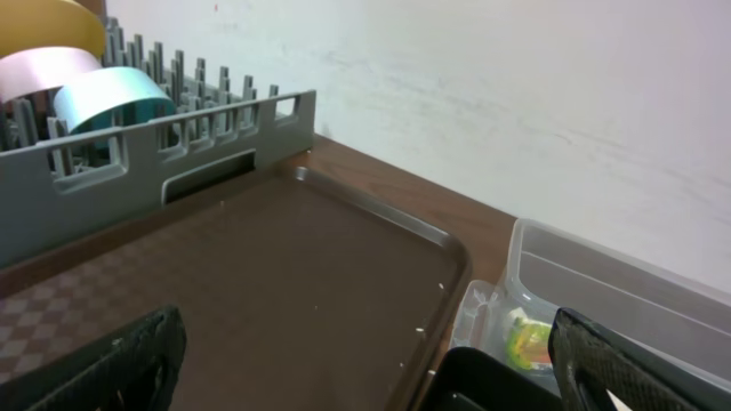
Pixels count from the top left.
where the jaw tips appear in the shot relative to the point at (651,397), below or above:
above
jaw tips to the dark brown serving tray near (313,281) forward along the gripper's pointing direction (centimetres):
22.2
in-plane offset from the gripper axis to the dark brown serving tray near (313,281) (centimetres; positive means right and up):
[-4.8, -14.6]
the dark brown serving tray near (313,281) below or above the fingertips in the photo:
above
